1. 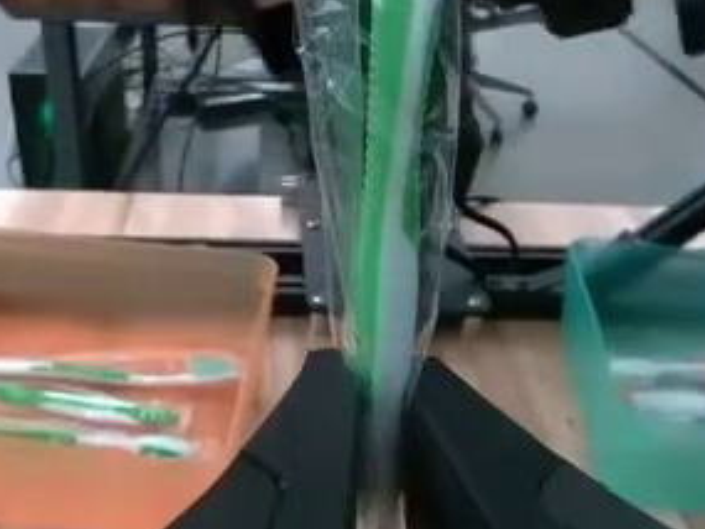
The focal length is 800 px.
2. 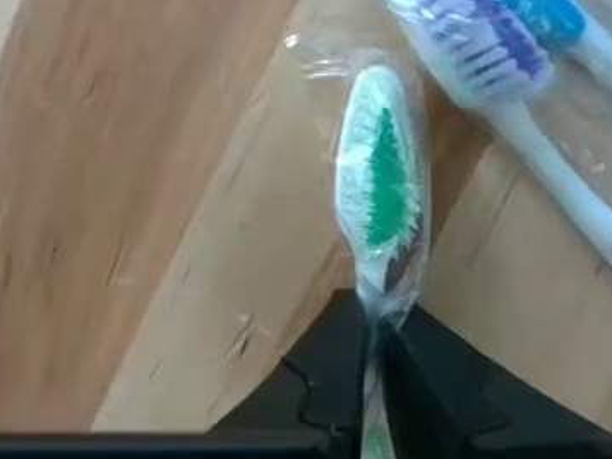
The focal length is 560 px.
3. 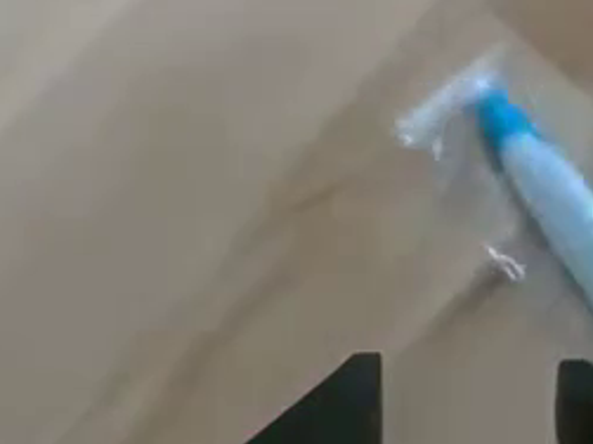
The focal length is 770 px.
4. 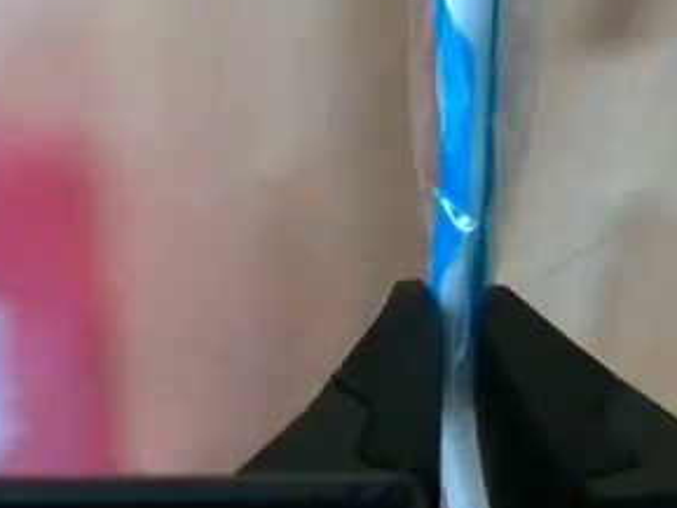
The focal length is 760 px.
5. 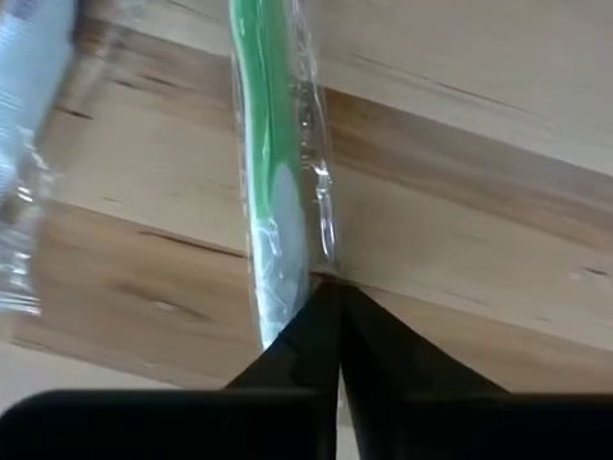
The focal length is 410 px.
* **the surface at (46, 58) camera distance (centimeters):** 9.1
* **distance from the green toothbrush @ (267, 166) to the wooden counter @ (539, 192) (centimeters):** 6.6
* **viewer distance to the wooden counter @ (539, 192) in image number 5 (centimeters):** 10.0
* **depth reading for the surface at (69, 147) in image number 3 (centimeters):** 16.9
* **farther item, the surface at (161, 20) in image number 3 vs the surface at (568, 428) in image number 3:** surface at (161, 20) in image number 3
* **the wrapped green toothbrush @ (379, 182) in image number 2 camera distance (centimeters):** 9.3
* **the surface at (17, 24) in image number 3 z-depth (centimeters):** 17.2
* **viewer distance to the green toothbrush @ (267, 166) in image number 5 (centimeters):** 9.5
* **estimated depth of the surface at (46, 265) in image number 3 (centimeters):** 16.6
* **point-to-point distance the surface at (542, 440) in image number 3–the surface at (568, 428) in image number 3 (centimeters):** 6.8
